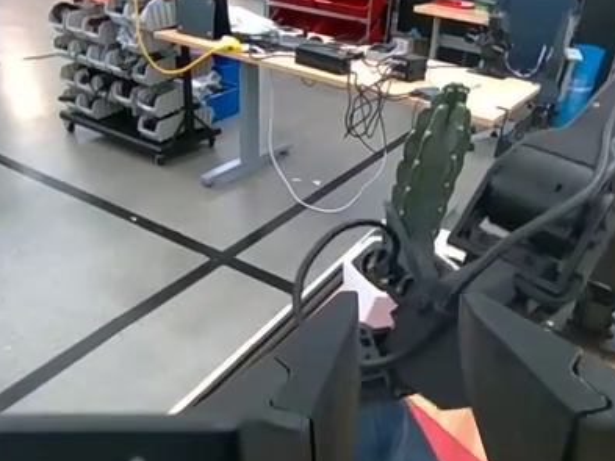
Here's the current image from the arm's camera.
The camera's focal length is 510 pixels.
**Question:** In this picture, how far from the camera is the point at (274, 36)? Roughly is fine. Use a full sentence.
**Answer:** Looking through the camera, the point at (274, 36) is about 279 centimetres away.

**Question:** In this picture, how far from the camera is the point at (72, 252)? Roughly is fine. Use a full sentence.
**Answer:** Looking through the camera, the point at (72, 252) is about 252 centimetres away.

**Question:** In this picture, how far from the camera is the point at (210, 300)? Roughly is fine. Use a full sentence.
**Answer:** Looking through the camera, the point at (210, 300) is about 226 centimetres away.

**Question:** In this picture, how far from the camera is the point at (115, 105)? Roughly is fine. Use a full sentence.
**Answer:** Looking through the camera, the point at (115, 105) is about 357 centimetres away.

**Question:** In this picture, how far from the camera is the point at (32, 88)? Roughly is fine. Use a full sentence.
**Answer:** Looking through the camera, the point at (32, 88) is about 458 centimetres away.

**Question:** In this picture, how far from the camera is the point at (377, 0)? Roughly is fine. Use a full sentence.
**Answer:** Looking through the camera, the point at (377, 0) is about 556 centimetres away.

